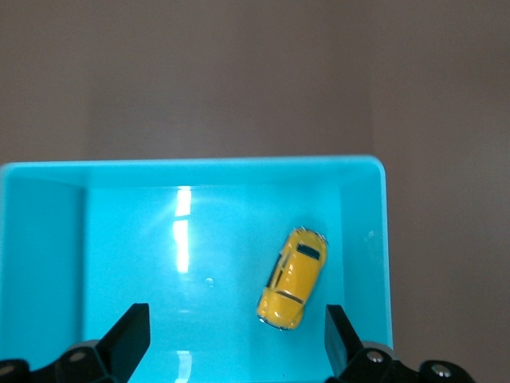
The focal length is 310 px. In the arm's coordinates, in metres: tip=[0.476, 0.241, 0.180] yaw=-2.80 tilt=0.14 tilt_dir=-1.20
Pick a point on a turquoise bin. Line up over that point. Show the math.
Turquoise bin: at (183, 237)
Going straight down, the gripper lands at: (249, 259)
Gap right in the image ≈ -0.072 m
Gap up in the image ≈ 0.025 m
Image right, in the arm's axes = (cos(yaw), sin(yaw)) = (cos(-2.80), sin(-2.80)) = (-0.942, -0.335)
Image up, in the arm's axes = (-sin(yaw), cos(yaw)) = (0.335, -0.942)
Move = gap right * image right + gap up * image up = -0.072 * (-0.942, -0.335) + 0.025 * (0.335, -0.942) = (0.076, 0.001) m
Goal = tip + move = (0.476, 0.241) + (0.076, 0.001) = (0.552, 0.242) m
Distance to move = sqrt(0.076^2 + 0.001^2) = 0.076 m
Lined up before moving (within 0.02 m)? 0.076 >= 0.02, so no
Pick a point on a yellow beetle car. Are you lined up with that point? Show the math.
Yellow beetle car: at (300, 263)
Going straight down, the gripper lands at: (249, 259)
Gap right in the image ≈ 0.051 m
Gap up in the image ≈ 0.000 m
Image right, in the arm's axes = (cos(yaw), sin(yaw)) = (cos(-2.80), sin(-2.80)) = (-0.942, -0.335)
Image up, in the arm's axes = (-sin(yaw), cos(yaw)) = (0.335, -0.942)
Move = gap right * image right + gap up * image up = 0.051 * (-0.942, -0.335) + 0.000 * (0.335, -0.942) = (-0.048, -0.017) m
Goal = tip + move = (0.476, 0.241) + (-0.048, -0.017) = (0.428, 0.224) m
Distance to move = sqrt((-0.048)^2 + (-0.017)^2) = 0.051 m
Lined up (within 0.02 m)? 0.051 >= 0.02, so no
